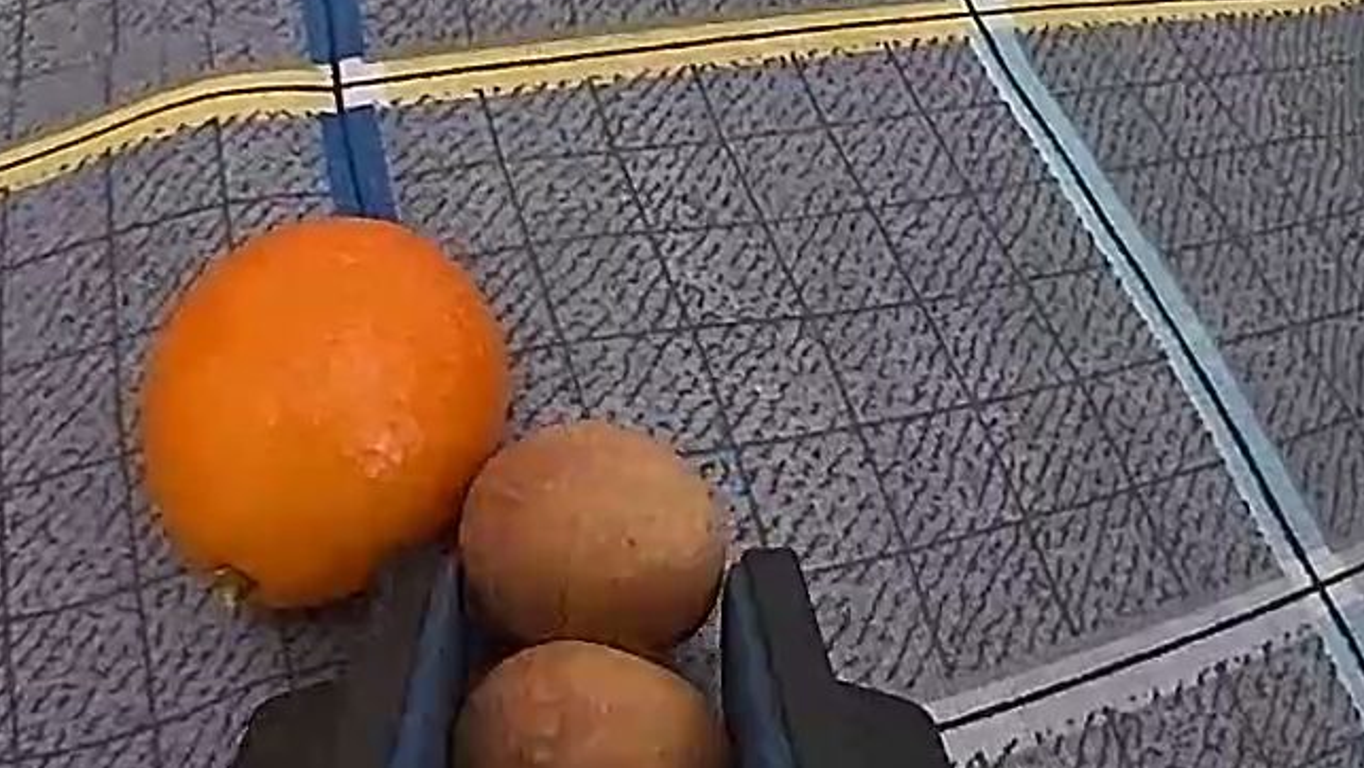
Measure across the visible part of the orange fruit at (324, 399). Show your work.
True size ≈ 3.8 cm
Edges: (159, 510), (480, 296)
Size in pixels = √((480 − 159)² + (510 − 296)²) = 386 px
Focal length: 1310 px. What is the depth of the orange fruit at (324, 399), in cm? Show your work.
Distance = focal length × true size ÷ size in pixels = 1310 × 3.8 ÷ 386 = 12.9 cm
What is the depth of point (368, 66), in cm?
18.9
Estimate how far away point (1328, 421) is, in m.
0.156
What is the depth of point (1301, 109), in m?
0.198
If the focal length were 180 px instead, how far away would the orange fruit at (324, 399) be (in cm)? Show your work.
Distance = focal length × true size ÷ size in pixels = 180 × 3.8 ÷ 386 = 1.8 cm
